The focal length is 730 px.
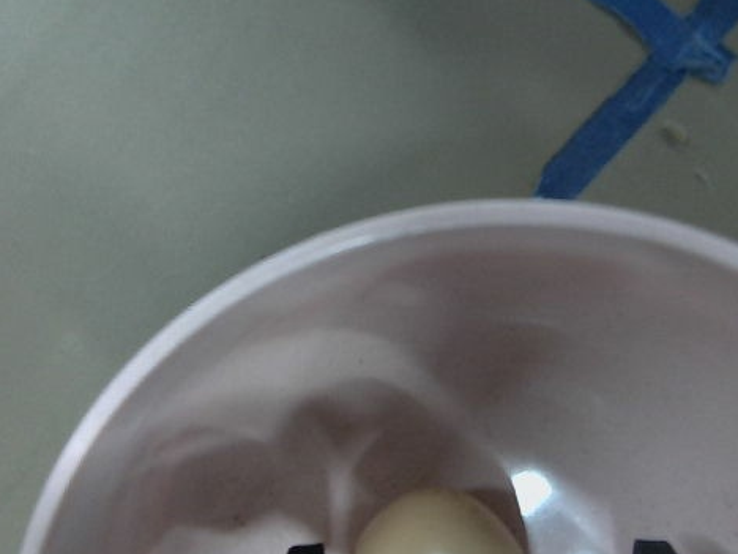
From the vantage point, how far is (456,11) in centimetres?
16.4

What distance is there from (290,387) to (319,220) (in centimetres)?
4.3

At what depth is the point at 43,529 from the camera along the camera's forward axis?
10.9cm

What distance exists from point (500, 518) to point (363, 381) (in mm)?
46

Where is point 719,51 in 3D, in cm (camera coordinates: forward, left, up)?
(15.7, -7.7, 4.9)

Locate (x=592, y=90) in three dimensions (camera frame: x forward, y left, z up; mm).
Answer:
(161, -50, 41)

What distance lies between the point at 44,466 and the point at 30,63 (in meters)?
0.097

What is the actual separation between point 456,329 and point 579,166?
48mm

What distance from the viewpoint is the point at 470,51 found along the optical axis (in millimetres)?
165

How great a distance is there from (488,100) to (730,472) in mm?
95

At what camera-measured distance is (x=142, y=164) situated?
177 millimetres

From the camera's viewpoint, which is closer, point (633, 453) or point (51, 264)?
point (633, 453)

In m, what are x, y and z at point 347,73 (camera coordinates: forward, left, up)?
(0.169, 0.005, 0.046)

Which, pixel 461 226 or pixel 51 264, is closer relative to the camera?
pixel 461 226

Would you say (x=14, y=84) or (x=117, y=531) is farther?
(x=14, y=84)

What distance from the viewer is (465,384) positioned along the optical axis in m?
0.158

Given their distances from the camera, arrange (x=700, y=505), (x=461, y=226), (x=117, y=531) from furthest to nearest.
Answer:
(x=700, y=505) > (x=117, y=531) > (x=461, y=226)

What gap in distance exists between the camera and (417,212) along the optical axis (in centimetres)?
16.8

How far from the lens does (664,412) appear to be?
14.4 centimetres

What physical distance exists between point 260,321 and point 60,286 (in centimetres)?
8.2

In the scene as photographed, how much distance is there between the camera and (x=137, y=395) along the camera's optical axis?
0.368 ft

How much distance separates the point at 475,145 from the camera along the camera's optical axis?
166mm

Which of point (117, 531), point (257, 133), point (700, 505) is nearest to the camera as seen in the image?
point (117, 531)
